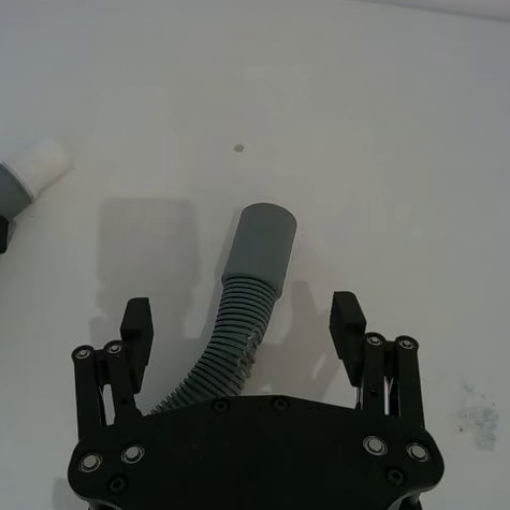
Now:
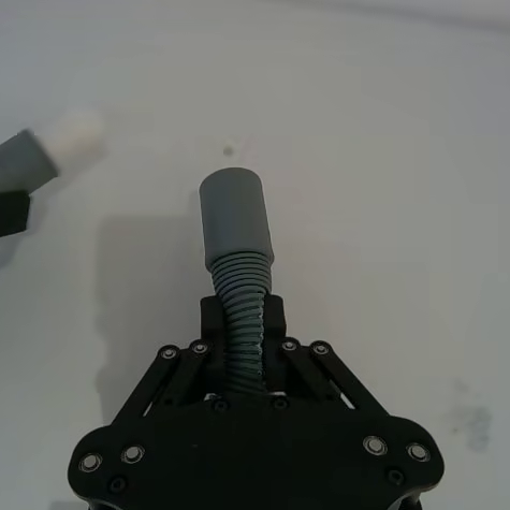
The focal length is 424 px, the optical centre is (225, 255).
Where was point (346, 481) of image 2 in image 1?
on the gripper
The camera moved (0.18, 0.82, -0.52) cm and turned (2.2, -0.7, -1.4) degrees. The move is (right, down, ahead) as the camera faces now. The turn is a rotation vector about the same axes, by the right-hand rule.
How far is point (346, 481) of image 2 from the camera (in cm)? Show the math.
In image 1: it moves with the camera, so can't triangulate
Estimated depth ≈ 9.6 cm
